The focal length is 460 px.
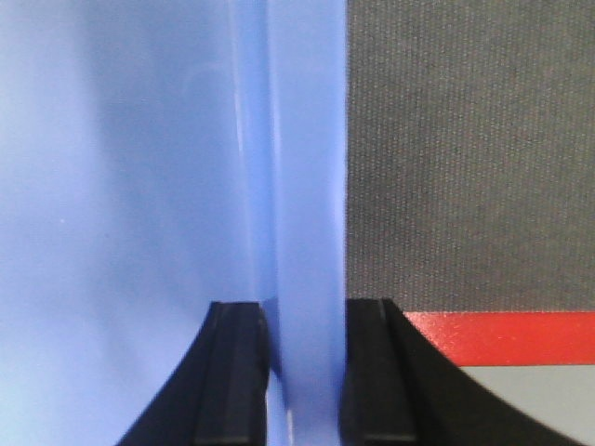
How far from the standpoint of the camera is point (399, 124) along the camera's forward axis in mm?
189

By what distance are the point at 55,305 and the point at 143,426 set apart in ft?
0.312

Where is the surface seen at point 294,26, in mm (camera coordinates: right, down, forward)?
(0, -32, 81)

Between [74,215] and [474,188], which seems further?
[474,188]

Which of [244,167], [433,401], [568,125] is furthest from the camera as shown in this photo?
[568,125]

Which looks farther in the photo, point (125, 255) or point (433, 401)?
point (125, 255)

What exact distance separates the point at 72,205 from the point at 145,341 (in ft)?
0.165

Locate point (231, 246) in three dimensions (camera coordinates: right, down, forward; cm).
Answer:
(-2.0, 1.2, 14.3)

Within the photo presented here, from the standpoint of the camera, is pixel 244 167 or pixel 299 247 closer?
pixel 299 247

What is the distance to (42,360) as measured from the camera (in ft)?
0.505

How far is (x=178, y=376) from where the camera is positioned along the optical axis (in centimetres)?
8.2

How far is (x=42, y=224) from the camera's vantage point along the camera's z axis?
141 mm

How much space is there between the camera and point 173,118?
133mm

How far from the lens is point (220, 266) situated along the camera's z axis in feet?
0.478

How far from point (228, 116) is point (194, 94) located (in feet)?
0.036

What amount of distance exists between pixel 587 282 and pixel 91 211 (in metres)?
0.206

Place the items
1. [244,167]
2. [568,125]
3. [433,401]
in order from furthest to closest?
[568,125] > [244,167] > [433,401]

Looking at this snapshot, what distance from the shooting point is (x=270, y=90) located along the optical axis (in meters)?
0.090

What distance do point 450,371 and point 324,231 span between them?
0.033m

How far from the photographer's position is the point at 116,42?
4.97 inches

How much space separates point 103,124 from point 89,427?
0.332 ft

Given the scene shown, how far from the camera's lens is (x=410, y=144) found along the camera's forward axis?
19.4 cm

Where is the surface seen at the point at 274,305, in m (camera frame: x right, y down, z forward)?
(-0.005, 0.025, 0.115)
